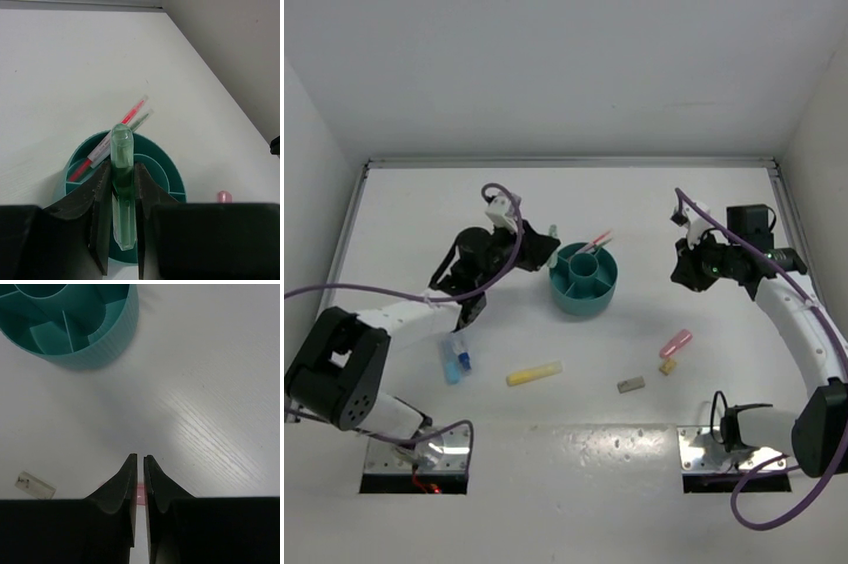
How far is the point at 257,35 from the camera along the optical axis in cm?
63.7

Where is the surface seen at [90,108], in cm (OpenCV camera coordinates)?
(-8.5, -5.5, 39.1)

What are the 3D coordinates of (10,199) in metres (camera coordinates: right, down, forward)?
(-0.155, 0.071, 0.266)

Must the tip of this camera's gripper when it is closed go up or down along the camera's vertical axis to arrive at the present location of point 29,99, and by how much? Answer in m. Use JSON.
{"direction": "up", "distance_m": 0.080}

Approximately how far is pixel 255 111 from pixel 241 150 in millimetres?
214

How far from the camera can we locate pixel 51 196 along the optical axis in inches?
11.49

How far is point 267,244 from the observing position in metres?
0.031

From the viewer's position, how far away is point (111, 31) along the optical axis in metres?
0.528

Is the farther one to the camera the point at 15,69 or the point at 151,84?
the point at 151,84

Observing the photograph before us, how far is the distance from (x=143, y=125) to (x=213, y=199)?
7.58 inches

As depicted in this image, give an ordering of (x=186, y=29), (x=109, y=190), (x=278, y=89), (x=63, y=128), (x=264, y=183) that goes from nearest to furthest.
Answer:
(x=109, y=190) < (x=63, y=128) < (x=264, y=183) < (x=278, y=89) < (x=186, y=29)

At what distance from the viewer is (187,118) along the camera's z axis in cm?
51.0

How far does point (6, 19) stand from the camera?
394 mm

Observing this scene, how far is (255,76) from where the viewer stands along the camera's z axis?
67.4 cm

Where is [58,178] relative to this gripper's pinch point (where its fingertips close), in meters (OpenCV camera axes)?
(-0.101, 0.034, 0.158)

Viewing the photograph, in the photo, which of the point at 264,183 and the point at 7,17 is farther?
the point at 264,183

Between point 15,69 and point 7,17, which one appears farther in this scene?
point 7,17

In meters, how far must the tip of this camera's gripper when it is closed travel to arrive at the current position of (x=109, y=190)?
0.037

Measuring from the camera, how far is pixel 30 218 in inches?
1.41

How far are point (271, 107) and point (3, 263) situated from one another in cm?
76.5

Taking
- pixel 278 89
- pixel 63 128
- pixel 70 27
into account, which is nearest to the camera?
pixel 63 128

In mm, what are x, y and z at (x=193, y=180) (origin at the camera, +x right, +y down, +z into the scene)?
(101, 76, 430)

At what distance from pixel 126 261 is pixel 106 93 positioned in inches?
11.71

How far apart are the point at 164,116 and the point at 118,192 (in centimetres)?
35.4

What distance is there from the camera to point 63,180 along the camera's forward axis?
0.723 feet

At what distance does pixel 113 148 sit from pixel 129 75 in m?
0.378

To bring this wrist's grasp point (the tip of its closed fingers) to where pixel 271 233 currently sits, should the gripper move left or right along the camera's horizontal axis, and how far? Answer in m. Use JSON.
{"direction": "right", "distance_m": 0.029}
